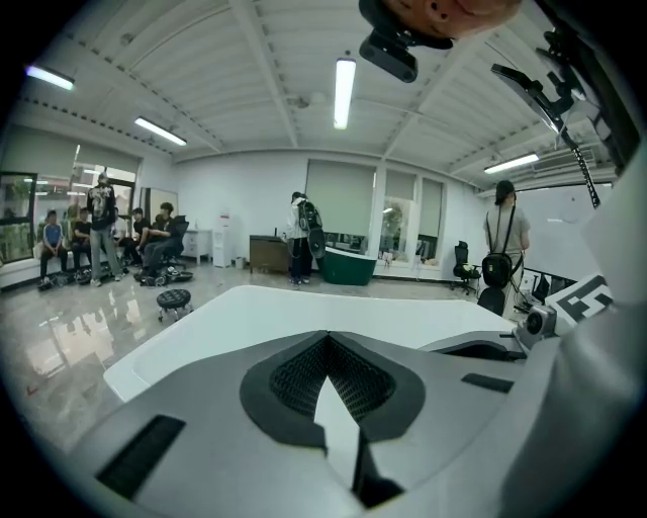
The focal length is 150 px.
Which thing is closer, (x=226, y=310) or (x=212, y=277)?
(x=226, y=310)

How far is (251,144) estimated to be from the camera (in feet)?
9.255

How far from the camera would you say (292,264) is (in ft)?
8.247

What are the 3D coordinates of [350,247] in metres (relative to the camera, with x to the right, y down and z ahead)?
(0.567, -0.236, 3.554)

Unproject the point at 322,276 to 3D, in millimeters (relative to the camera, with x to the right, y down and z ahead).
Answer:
(-60, 375, 2947)

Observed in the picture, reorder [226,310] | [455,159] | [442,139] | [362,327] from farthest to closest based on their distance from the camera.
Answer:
[455,159] → [442,139] → [362,327] → [226,310]

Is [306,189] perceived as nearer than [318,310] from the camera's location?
No

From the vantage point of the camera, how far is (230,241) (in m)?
3.127

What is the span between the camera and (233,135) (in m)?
2.494

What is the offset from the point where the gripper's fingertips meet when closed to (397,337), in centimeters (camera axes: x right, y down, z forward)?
(36.7, 36.6, 59.6)

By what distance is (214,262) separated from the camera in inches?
115.46

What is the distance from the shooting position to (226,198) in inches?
124.87

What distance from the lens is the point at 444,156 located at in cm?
250.1

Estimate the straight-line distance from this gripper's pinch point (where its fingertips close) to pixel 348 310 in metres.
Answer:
0.669

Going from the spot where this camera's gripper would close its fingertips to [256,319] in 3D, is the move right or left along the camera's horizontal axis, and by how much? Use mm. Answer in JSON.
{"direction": "left", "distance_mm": 358}

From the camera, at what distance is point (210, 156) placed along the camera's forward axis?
9.768 ft

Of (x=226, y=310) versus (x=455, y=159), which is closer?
(x=226, y=310)

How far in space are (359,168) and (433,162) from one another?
1801 mm

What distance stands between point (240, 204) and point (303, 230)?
199.6cm

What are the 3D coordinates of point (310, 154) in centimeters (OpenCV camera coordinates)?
(-34.7, -235.2, 309.4)

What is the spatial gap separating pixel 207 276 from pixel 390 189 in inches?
165.08

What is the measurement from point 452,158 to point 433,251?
2.308 metres

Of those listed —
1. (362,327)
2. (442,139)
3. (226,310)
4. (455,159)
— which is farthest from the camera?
(455,159)

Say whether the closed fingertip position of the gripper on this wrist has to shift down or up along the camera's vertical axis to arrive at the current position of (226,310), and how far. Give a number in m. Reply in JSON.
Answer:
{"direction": "down", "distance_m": 0.171}

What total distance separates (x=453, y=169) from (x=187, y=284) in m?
5.719

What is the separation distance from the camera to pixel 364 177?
3269mm

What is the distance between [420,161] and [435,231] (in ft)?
5.771
